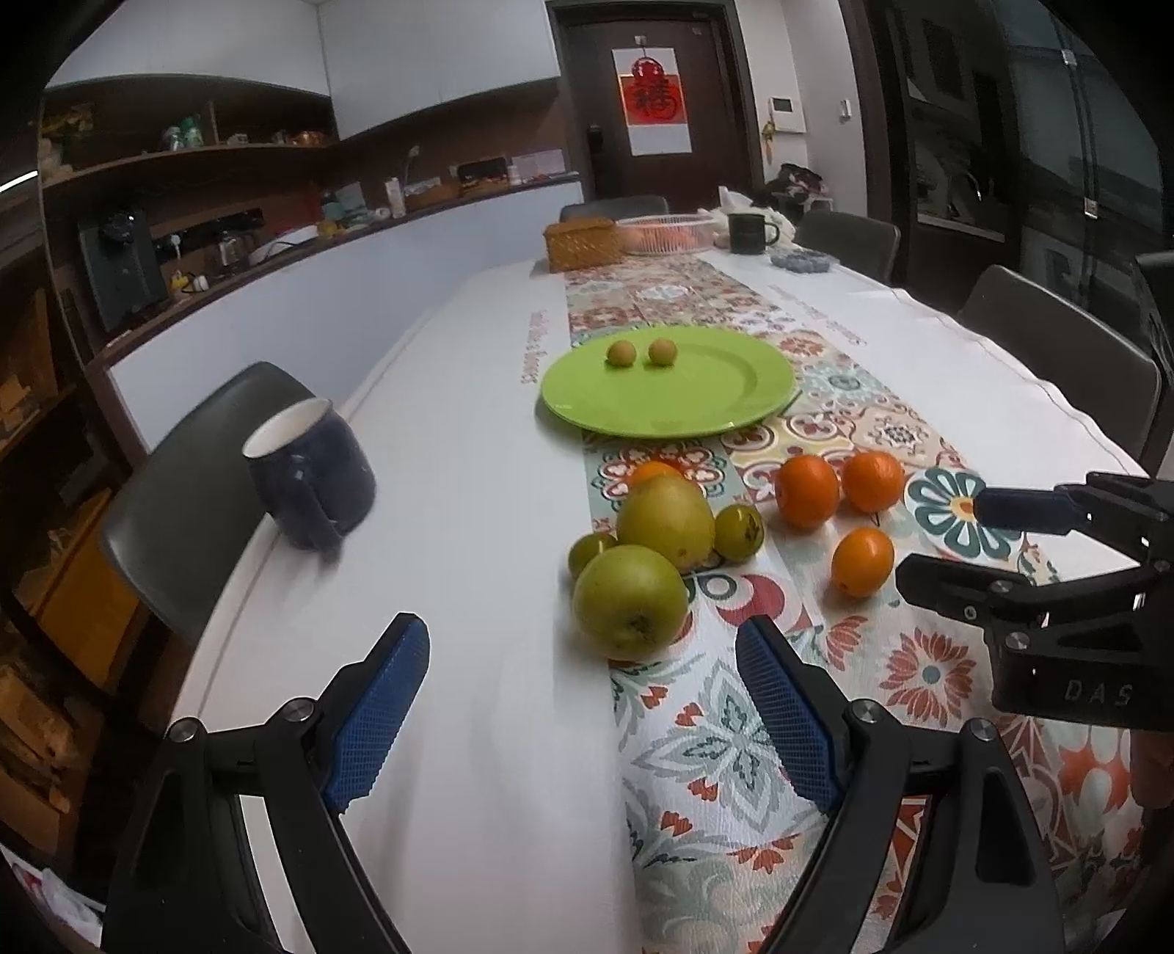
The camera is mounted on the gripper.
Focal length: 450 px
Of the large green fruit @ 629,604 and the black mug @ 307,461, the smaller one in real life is the large green fruit.
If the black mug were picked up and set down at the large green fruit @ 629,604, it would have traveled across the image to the right.
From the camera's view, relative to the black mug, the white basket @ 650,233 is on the right.
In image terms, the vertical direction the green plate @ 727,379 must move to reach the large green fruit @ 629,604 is down.
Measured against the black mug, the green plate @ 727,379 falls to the right in the image.
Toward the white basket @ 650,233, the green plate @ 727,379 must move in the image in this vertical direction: up.
